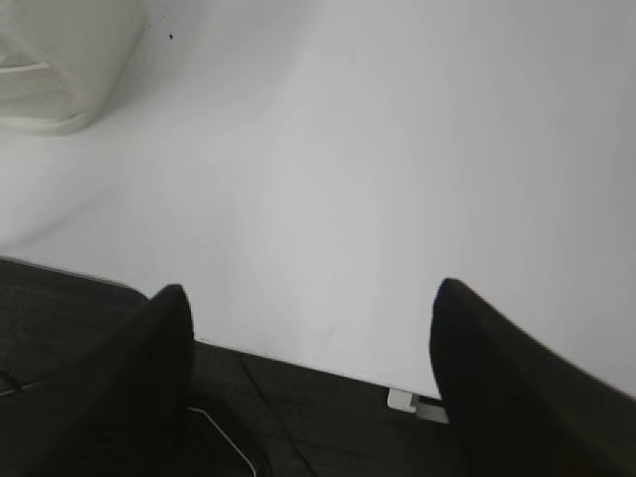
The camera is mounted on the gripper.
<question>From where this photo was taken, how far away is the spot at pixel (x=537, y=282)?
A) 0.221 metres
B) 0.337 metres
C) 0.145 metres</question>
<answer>B</answer>
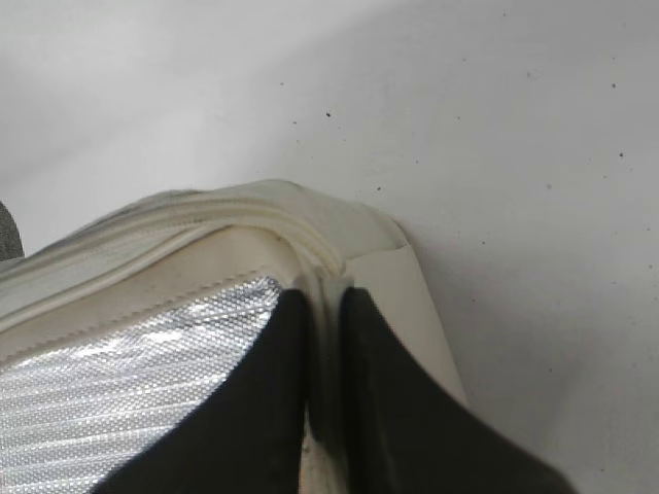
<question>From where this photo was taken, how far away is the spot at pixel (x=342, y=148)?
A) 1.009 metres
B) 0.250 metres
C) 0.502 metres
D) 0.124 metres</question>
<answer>B</answer>
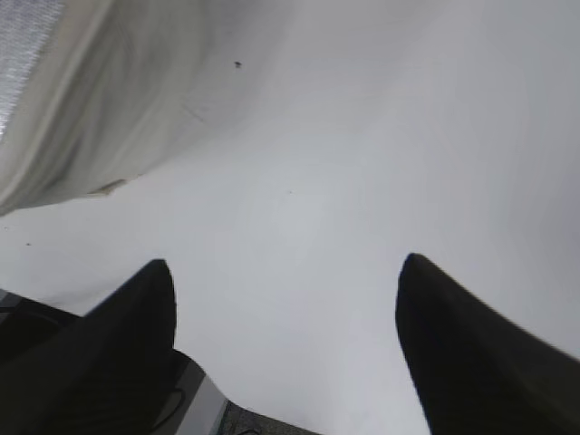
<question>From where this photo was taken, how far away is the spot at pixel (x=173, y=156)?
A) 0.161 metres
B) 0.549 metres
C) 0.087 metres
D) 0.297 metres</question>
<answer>D</answer>
